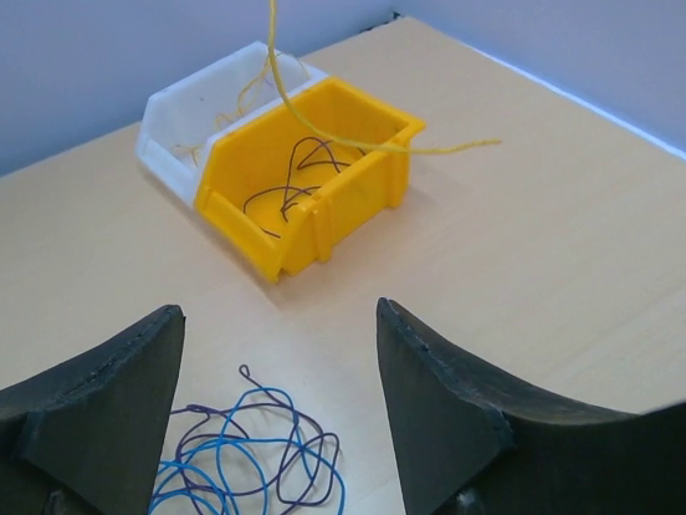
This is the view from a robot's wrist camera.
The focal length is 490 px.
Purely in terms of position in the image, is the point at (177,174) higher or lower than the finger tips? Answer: Higher.
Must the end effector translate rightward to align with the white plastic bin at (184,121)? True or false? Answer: False.
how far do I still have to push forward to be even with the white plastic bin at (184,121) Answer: Roughly 34 cm.
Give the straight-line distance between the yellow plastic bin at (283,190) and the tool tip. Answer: About 34 cm.
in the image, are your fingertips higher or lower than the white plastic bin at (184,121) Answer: Lower.
